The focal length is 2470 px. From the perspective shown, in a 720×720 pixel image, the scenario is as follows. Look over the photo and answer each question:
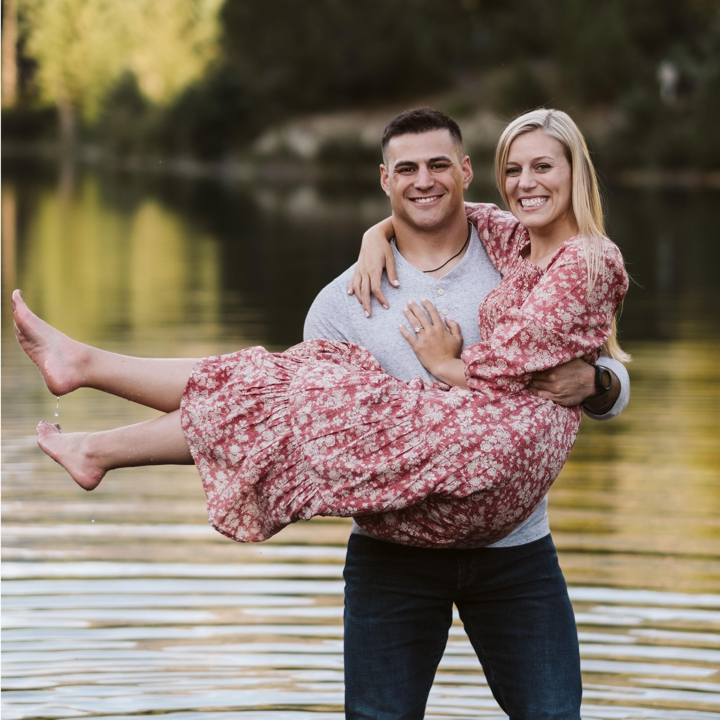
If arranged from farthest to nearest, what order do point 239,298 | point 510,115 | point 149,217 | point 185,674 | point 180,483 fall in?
point 510,115
point 149,217
point 239,298
point 180,483
point 185,674

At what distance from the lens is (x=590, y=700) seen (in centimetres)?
785

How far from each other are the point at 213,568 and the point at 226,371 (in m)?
4.40

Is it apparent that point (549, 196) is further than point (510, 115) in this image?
No

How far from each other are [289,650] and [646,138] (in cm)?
5952

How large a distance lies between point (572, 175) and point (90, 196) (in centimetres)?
5624

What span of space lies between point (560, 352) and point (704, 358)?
1474 centimetres

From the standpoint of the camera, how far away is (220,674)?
8164 millimetres

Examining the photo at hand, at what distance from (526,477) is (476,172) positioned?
58.7 m

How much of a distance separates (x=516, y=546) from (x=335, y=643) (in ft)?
8.84

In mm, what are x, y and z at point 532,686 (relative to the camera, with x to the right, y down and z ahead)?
(416, 790, 5957)

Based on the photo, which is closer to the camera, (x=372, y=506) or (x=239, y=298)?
(x=372, y=506)

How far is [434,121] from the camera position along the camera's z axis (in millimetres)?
6293

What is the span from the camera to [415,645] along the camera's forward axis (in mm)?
6086

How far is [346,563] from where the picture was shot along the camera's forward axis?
20.9 ft

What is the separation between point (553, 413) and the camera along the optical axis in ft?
19.4

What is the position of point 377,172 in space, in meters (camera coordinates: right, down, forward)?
(0.54, -5.75, 75.81)

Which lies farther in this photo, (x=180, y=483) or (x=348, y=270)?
(x=180, y=483)

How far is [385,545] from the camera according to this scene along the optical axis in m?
6.19

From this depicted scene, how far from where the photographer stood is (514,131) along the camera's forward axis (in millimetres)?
6250

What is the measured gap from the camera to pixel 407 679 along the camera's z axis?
6.03 meters

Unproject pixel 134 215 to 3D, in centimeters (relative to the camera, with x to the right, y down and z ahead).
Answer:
(-459, -295, 5031)

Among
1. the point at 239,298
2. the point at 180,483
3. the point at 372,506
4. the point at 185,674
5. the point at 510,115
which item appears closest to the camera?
the point at 372,506
